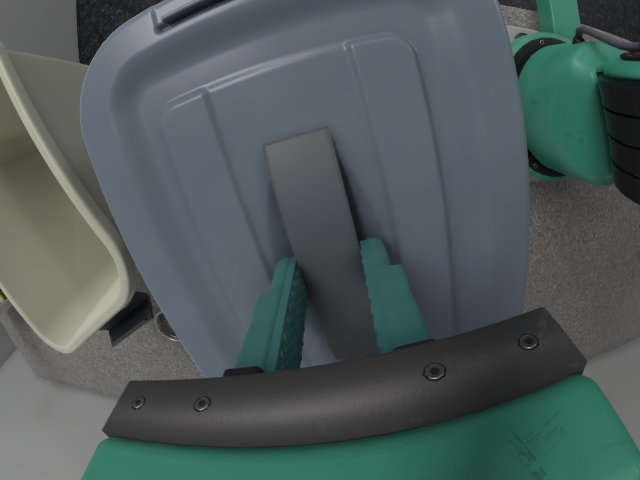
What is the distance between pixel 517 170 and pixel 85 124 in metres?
0.21

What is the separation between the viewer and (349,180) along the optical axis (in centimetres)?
13.7

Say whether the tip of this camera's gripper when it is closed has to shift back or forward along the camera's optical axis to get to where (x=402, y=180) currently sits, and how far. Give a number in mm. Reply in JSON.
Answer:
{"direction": "back", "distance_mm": 19}

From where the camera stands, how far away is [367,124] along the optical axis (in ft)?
0.41

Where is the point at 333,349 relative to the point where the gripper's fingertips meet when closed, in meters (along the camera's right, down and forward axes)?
(0.001, 0.050, 0.019)

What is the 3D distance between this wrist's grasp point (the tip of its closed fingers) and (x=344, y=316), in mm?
28

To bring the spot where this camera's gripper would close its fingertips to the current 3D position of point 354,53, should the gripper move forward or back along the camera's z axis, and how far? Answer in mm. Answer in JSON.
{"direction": "back", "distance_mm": 41}

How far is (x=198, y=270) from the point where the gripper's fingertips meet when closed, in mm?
72

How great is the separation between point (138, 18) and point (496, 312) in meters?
0.24

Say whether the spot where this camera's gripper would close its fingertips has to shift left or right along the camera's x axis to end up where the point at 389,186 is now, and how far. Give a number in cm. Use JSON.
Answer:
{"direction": "right", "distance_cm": 2.4}

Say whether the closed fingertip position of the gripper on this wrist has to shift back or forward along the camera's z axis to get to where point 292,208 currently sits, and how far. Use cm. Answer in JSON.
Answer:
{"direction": "back", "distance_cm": 1.8}

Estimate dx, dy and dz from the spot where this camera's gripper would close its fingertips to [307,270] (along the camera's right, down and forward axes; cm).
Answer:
(-1.2, 0.2, -0.7)

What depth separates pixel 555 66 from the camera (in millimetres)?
145

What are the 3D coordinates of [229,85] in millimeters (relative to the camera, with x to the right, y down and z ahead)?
(-39, -67, 120)

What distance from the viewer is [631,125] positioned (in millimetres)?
95

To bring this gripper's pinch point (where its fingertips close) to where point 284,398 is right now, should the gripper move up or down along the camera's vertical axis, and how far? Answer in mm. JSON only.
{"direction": "down", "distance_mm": 20}

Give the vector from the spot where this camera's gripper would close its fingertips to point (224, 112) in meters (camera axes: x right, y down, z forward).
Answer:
(-0.048, -0.068, -0.028)

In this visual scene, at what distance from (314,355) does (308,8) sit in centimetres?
18.2

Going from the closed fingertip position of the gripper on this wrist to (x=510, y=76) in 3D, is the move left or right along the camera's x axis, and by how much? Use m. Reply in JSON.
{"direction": "right", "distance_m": 0.078}

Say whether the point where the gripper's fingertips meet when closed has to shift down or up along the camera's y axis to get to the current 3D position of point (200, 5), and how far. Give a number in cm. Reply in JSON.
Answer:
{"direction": "up", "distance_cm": 11.3}
